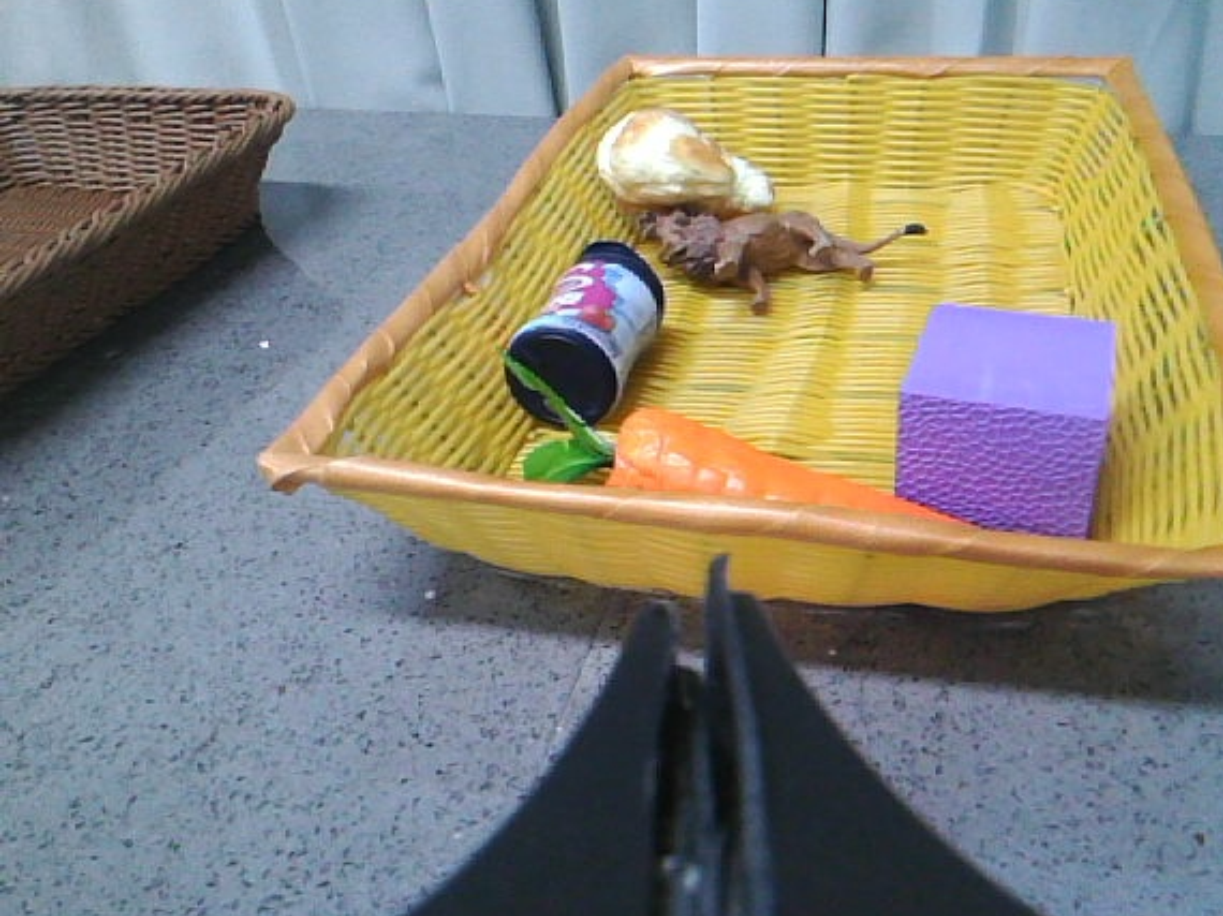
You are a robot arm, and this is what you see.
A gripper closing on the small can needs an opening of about 44 mm.
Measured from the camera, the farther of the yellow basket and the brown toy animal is the yellow basket.
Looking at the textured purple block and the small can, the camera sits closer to the textured purple block.
